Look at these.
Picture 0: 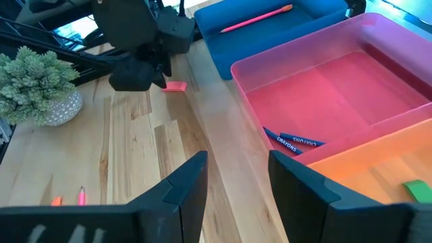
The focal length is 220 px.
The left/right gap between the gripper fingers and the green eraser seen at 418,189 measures 0.212m right.
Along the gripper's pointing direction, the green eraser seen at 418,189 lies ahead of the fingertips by 0.107m.
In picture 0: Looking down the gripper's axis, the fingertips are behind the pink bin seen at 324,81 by 0.279m.
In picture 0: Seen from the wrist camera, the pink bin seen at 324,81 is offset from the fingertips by 0.168m right.
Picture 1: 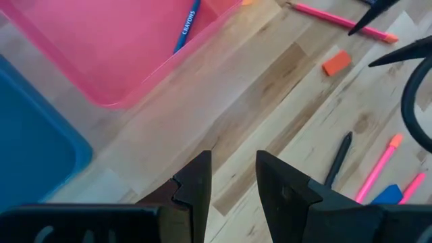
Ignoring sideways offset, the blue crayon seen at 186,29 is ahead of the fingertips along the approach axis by 0.181m.
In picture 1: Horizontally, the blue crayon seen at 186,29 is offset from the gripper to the left.
